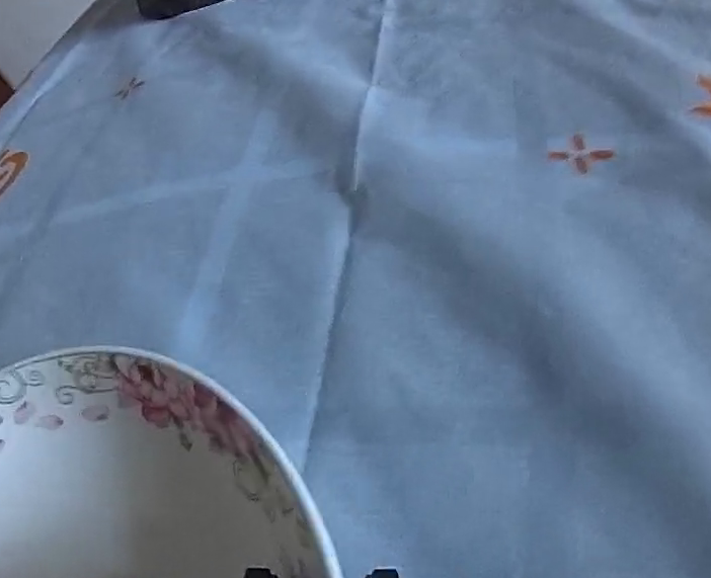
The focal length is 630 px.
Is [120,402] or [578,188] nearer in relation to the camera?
[120,402]

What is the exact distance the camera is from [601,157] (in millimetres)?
192

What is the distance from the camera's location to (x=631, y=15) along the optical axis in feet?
0.820

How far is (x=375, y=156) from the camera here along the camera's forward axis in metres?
0.219

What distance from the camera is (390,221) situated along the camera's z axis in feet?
0.641

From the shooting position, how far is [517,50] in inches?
9.71

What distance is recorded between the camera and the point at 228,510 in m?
0.135

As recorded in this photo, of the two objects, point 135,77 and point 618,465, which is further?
point 135,77

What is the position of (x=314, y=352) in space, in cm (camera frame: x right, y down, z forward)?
(-1.1, 1.7, 17.0)

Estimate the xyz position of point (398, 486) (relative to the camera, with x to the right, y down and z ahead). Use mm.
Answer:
(10, 45, 138)

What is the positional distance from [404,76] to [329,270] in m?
0.109

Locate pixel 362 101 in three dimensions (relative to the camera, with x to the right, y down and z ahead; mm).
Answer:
(3, -77, 245)

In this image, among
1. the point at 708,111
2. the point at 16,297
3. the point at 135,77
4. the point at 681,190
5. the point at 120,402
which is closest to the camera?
the point at 120,402

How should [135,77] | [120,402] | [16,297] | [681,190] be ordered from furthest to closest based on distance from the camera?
[135,77] → [16,297] → [681,190] → [120,402]

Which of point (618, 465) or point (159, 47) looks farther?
point (159, 47)

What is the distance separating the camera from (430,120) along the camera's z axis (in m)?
0.225

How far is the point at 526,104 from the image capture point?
21.9 cm

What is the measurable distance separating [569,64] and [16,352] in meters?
0.242

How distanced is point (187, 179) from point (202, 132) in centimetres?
3.4

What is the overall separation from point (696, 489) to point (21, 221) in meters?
0.293

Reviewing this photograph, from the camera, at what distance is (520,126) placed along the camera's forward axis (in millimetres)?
212

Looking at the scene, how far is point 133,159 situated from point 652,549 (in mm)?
255

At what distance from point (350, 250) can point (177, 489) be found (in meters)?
0.088
